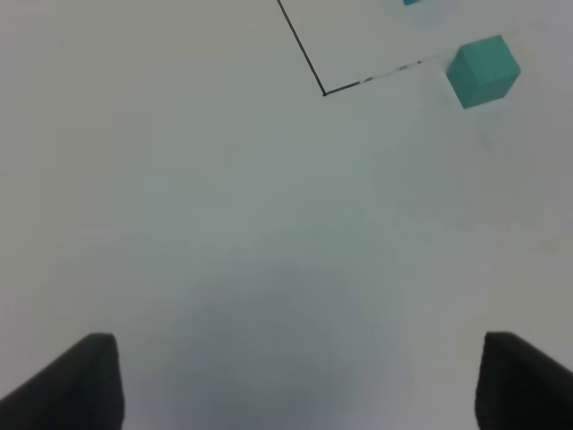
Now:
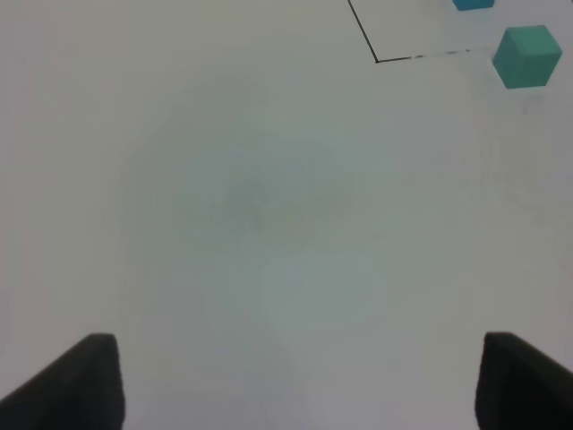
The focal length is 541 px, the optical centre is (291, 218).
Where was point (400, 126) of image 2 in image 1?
[357, 180]
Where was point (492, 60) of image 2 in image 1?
[447, 73]
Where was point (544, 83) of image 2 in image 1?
[502, 96]
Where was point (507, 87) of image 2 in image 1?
[464, 106]
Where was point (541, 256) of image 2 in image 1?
[507, 319]
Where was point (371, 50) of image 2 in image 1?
[316, 79]
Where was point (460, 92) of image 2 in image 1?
[415, 122]
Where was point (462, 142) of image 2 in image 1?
[422, 190]
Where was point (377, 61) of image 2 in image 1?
[324, 93]
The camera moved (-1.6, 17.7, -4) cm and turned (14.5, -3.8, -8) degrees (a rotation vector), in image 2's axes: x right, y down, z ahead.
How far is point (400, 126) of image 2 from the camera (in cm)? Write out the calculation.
In image 1: (357, 180)
Lens distortion: small
Corrected for the turn = (357, 180) rotated by (-14.5, 3.8, 8) degrees = (390, 331)
Shift in y = 331 − 126 = 205 px
Pixels from centre = 331 − 218 = 113 px
Depth = (focal length × move down − pixels from centre × move ahead) / shift = (541 × 17.7 − 113 × (-4)) / 205 = (9575.7 − (-452)) / 205 = 10027.7 / 205 = 48.9 cm
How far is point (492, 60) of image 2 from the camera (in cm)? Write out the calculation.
In image 1: (447, 73)
Lens distortion: small
Corrected for the turn = (447, 73) rotated by (-14.5, 3.8, 8) degrees = (491, 236)
Shift in y = 236 − 60 = 176 px
Pixels from centre = 236 − 218 = 18 px
Depth = (focal length × move down − pixels from centre × move ahead) / shift = (541 × 17.7 − 18 × (-4)) / 176 = (9575.7 − (-72)) / 176 = 9647.7 / 176 = 54.8 cm
